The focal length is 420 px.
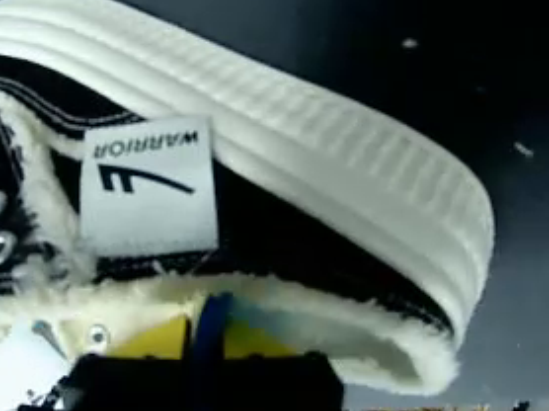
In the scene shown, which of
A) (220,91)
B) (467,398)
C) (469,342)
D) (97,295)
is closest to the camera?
(97,295)

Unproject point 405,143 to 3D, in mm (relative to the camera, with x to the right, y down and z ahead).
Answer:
(35, -16, 106)

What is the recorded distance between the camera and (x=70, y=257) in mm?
93

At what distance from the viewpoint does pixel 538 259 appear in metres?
0.116

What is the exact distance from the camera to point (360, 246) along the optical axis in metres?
0.099

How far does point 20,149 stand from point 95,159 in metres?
0.034

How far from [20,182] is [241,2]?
0.083m

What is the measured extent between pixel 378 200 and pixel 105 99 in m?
0.083

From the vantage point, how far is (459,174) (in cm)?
10.6

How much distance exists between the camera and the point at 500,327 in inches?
6.14

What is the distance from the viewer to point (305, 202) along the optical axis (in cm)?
10.2

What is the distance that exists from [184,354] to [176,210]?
1.39 inches

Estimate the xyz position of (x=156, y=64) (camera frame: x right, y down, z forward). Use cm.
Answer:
(-3.5, -4.2, 11.5)

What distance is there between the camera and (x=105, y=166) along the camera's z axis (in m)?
0.103

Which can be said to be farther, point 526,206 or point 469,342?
point 469,342

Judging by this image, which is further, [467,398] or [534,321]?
[467,398]

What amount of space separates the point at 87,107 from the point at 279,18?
0.064 m

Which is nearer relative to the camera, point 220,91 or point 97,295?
point 97,295

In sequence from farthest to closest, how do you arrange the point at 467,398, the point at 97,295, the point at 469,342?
1. the point at 467,398
2. the point at 469,342
3. the point at 97,295

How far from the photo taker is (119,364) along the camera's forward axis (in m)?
0.077

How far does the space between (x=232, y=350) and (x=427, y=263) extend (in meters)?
0.051

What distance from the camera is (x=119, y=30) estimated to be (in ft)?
0.393

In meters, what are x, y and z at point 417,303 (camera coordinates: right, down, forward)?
(0.036, 0.024, 0.096)
